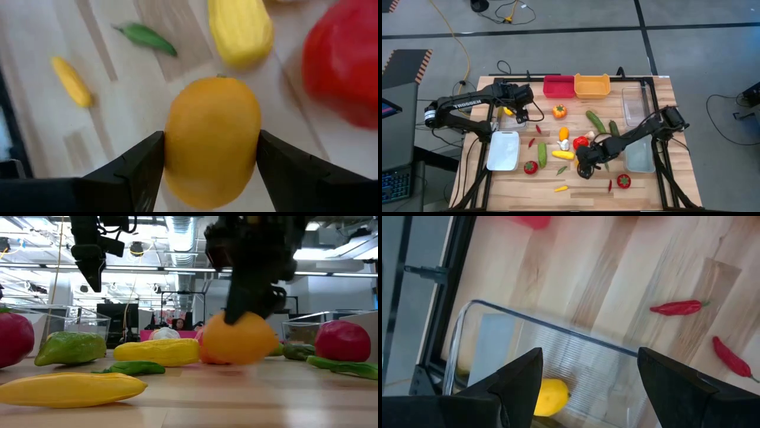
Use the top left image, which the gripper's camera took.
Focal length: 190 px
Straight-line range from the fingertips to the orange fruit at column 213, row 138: 2.0 centimeters.
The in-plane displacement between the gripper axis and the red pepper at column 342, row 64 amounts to 5.8 centimeters right and 4.4 centimeters up.
